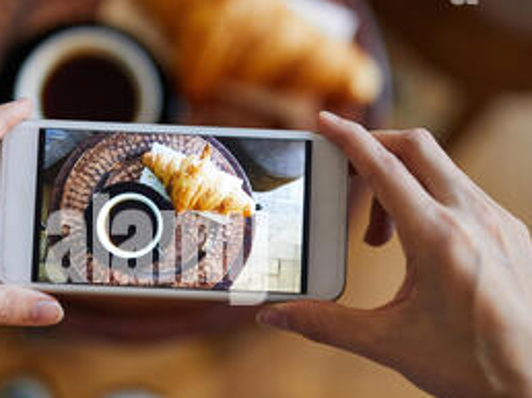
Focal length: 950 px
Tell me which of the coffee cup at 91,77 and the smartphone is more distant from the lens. The coffee cup
